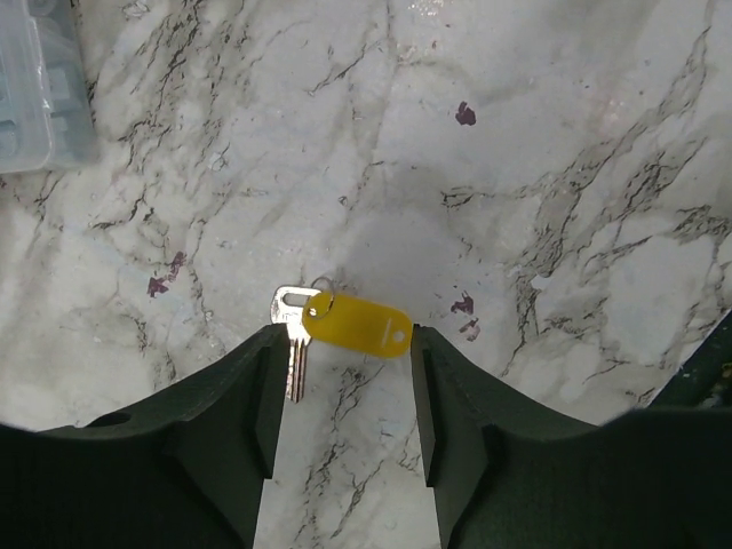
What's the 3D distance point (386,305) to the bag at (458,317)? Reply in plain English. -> I'd need a view that shows the bag, and this one doesn't.
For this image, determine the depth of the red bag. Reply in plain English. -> There isn't a red bag in this view.
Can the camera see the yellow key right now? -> Yep
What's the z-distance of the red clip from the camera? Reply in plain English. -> I can't find the red clip in this picture.
